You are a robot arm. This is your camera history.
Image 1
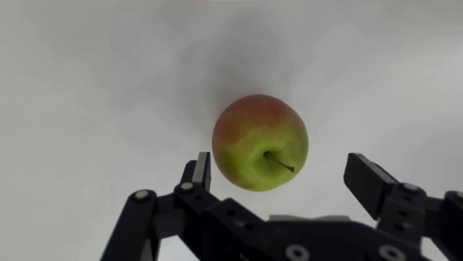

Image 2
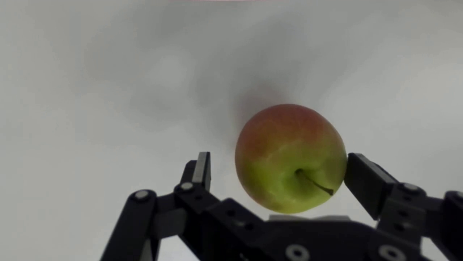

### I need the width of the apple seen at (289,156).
Around 6.3 cm.

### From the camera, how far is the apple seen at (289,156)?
Around 12.8 cm.

